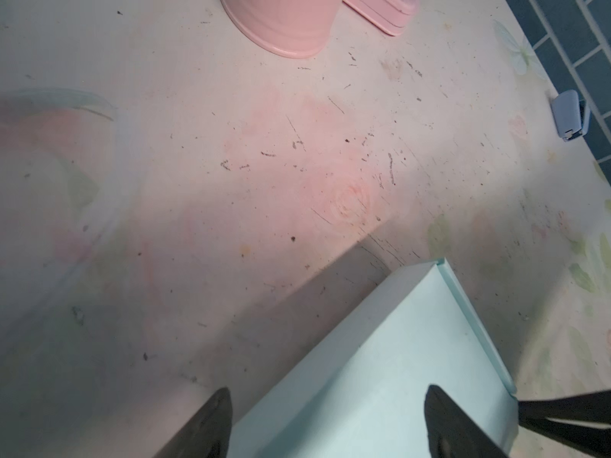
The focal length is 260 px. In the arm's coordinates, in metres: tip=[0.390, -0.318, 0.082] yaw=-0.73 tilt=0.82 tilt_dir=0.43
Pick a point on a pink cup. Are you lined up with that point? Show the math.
Pink cup: pixel (286, 26)
Going straight down, the gripper lands at: (278, 371)
Offset right in the picture ≈ -0.010 m (measured parallel to the ground, though from here the point appears right of the landing spot)
Offset up in the picture ≈ 0.222 m
Picture right, in the arm's axes = (cos(yaw), sin(yaw)) = (cos(-0.73), sin(-0.73)) = (0.745, -0.667)
Picture up, in the arm's axes = (-sin(yaw), cos(yaw)) = (0.667, 0.745)
Move = offset right * picture right + offset up * picture up = -0.010 * (0.745, -0.667) + 0.222 * (0.667, 0.745) = (0.141, 0.172) m
Target = tip + move = (0.390, -0.318) + (0.141, 0.172) = (0.531, -0.146) m
Length of the move = sqrt(0.141^2 + 0.172^2) = 0.222 m
Lined up (within 0.02 m)? 0.222 >= 0.02, so no
